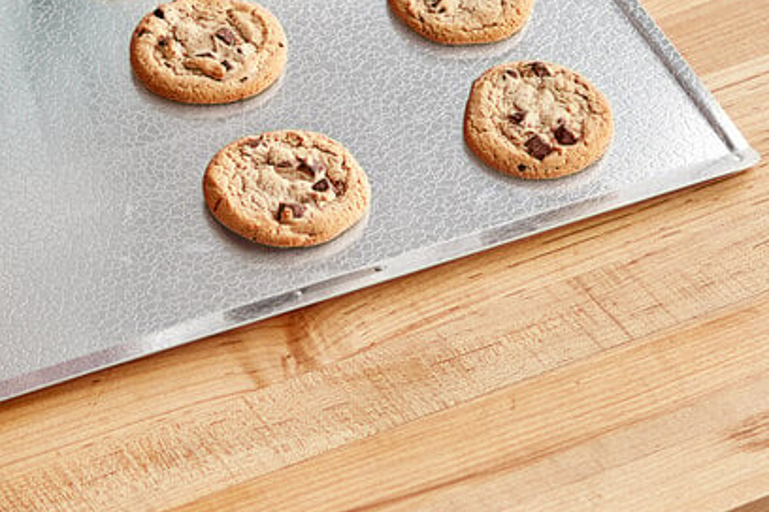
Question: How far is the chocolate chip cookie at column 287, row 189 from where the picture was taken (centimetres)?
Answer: Roughly 116.6 centimetres.

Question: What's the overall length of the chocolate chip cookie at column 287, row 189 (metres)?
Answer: Around 0.077 metres long.

